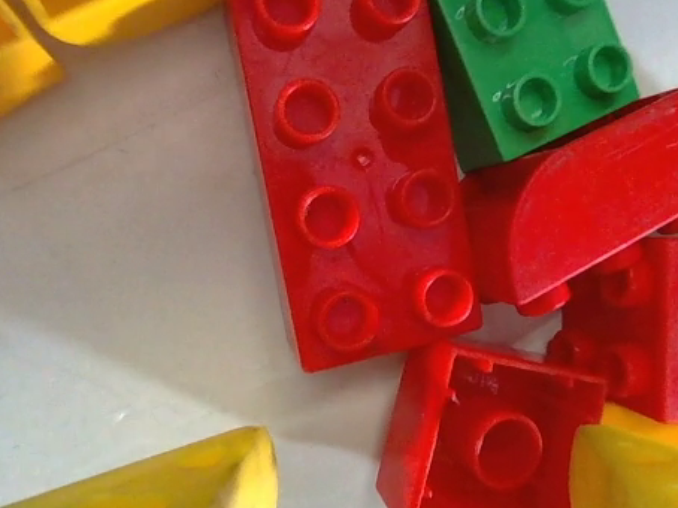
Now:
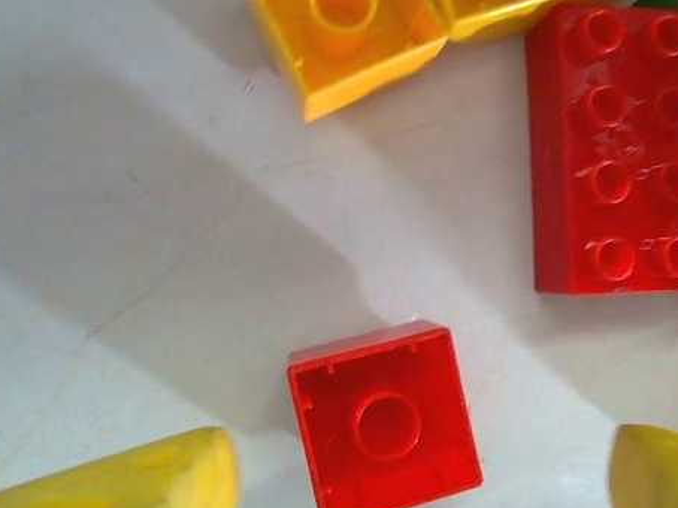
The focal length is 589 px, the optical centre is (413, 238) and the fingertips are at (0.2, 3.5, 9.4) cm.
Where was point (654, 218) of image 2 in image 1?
[403, 253]
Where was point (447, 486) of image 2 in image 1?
out of view
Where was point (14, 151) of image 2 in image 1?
out of view
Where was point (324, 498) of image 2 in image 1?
out of view
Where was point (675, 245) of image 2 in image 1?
[434, 285]
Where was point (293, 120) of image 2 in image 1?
out of view
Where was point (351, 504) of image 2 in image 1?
out of view
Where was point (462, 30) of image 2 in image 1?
[79, 29]
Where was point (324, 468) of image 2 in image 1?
out of view
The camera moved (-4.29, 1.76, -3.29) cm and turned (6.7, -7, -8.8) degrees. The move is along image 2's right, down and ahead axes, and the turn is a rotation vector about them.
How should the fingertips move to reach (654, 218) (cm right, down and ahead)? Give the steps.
In image 1: (403, 253)
Lens distortion: small
Without the rotation = (403, 253) rotated by (-6.7, 7, 8.8) degrees = (468, 326)
Disparity in x = 468 - 654 = -186 px
Pixels from centre = 468 - 413 = 55 px
Depth = (focal length * move right - pixels from centre * move ahead) / disparity = (589 * (-4.29) - 55 * (-3.29)) / (-186) = (-2526.81 - (-180.95)) / (-186) = -2345.86 / (-186) = 12.6 cm
Right of the camera = (x - centre x) * depth / focal length = (654 - 413) * 12.6 / 589 = 5.2 cm
Down from the camera = (y - centre y) * depth / focal length = (218 - 238) * 12.6 / 589 = -0.4 cm
Offset = (right, down, depth) - fingertips = (5.2, -0.4, 12.6) - (0.2, 3.5, 9.4) = (5.0, -3.9, 3.2) cm
If I closed now, would that point be between the fingertips? no
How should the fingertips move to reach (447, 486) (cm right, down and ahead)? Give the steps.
In image 1: out of view, so can't triangulate
Estimated depth ~ 11.2 cm
Right of the camera = (x - centre x) * depth / focal length = (447 - 413) * 11.2 / 589 = 0.6 cm
Down from the camera = (y - centre y) * depth / focal length = (486 - 238) * 11.2 / 589 = 4.7 cm
Offset = (right, down, depth) - fingertips = (0.6, 4.7, 11.2) - (0.2, 3.5, 9.4) = (0.4, 1.2, 1.8) cm
If I closed now, would that point be between the fingertips? no
